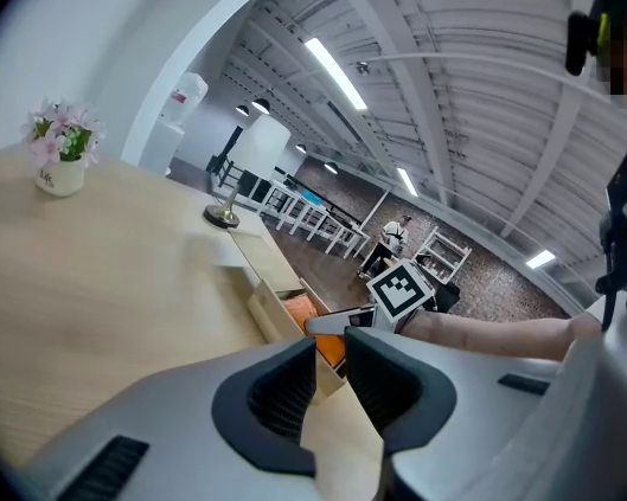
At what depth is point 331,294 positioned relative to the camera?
2.404 meters

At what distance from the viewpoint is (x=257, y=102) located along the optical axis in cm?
336.5

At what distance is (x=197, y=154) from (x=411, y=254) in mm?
6201

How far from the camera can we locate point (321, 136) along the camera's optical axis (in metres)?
4.393

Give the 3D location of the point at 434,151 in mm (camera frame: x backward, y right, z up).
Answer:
(-2211, 1875, 1563)

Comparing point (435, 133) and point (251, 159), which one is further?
point (435, 133)

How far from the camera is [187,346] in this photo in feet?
0.727

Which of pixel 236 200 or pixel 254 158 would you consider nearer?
pixel 254 158

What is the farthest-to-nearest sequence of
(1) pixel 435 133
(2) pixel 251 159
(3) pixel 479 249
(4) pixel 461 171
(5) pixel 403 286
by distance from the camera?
(3) pixel 479 249 → (4) pixel 461 171 → (1) pixel 435 133 → (2) pixel 251 159 → (5) pixel 403 286

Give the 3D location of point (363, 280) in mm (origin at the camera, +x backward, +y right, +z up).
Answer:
(-3662, 1042, -633)

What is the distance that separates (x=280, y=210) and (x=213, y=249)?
361.4cm

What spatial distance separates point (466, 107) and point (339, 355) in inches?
112.08

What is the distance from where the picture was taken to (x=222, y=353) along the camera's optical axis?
0.247 metres

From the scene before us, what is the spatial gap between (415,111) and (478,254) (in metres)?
3.609

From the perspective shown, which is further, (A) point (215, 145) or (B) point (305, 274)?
(A) point (215, 145)

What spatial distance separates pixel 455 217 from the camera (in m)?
3.641

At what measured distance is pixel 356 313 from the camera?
0.254 metres

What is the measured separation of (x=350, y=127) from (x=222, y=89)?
11.568 feet

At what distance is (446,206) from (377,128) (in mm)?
2540

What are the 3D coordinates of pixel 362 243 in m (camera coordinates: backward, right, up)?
(-4.633, 1.287, 0.186)

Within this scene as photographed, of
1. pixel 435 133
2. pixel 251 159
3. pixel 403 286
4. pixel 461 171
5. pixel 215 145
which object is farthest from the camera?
pixel 215 145

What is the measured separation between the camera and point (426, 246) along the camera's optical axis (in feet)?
12.839

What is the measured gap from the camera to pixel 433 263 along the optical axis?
383.0cm
